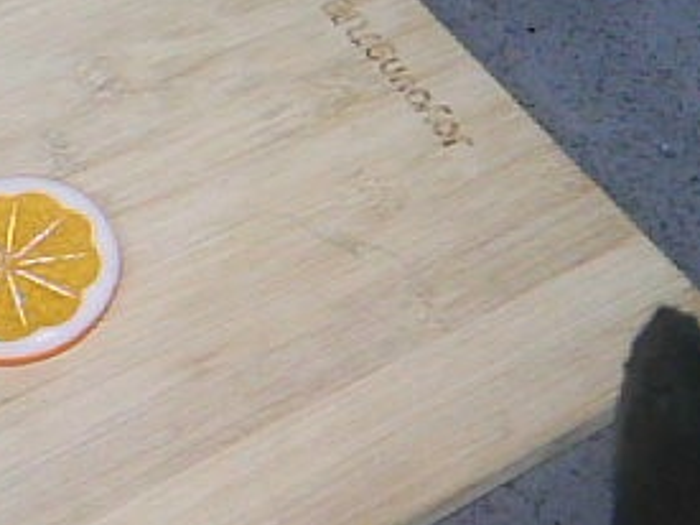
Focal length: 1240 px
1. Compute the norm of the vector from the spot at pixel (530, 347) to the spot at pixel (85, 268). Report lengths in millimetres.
118 millimeters.
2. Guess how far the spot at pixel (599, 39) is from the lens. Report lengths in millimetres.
410 millimeters.
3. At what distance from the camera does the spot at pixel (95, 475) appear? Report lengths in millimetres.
297 millimeters.
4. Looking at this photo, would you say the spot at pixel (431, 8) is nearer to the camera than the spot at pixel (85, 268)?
No.
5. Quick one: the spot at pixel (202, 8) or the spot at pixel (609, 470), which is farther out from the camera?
The spot at pixel (202, 8).
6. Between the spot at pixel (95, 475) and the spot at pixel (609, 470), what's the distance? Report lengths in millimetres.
126 millimeters.
